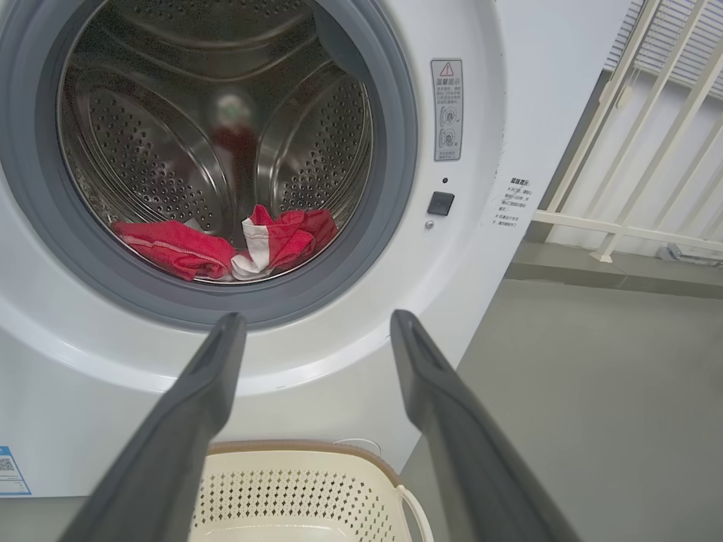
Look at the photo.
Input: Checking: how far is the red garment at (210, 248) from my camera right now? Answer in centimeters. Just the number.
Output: 39.4
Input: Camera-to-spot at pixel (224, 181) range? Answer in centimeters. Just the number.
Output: 62.0
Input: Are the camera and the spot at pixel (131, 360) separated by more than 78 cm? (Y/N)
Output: N
